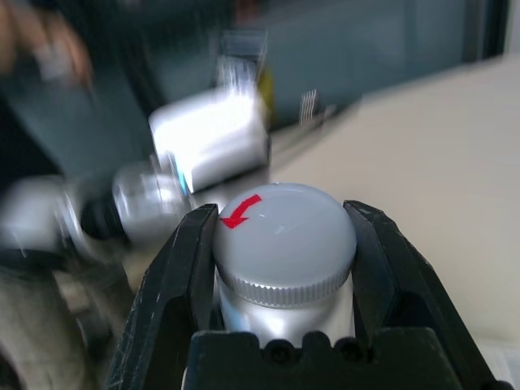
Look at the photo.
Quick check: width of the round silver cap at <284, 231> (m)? About 0.047 m
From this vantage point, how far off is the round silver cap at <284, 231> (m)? About 0.107 m
